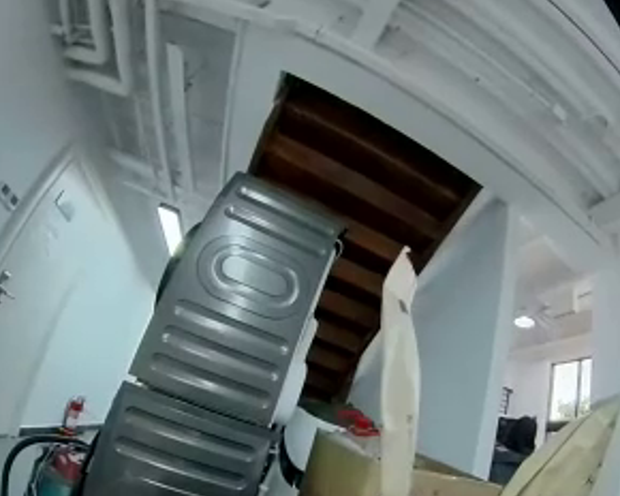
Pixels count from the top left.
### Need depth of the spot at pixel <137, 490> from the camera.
0.77 m

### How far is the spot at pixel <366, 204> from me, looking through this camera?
2.06 m

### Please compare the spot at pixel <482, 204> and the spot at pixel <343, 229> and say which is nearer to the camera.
the spot at pixel <343, 229>

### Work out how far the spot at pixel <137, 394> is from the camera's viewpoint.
0.90 m

